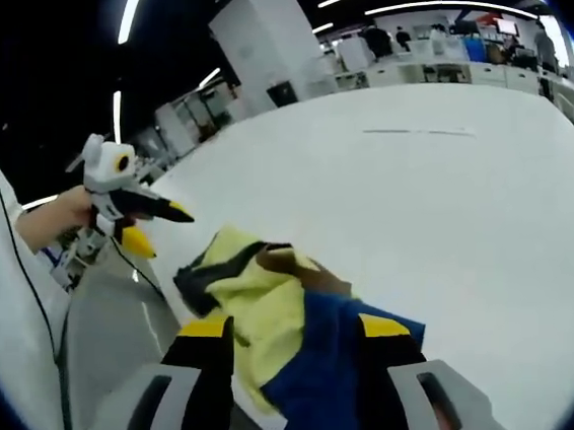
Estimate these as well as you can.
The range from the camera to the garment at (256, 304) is 21.0 cm.
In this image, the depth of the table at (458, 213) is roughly 20.4 cm.
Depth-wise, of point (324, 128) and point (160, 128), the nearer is point (324, 128).
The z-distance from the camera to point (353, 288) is 20.7 cm.
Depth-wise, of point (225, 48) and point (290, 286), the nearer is point (290, 286).
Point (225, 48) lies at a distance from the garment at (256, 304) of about 382.4 cm.
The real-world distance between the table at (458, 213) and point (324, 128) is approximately 52.5 cm.
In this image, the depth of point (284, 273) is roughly 22.5 cm.
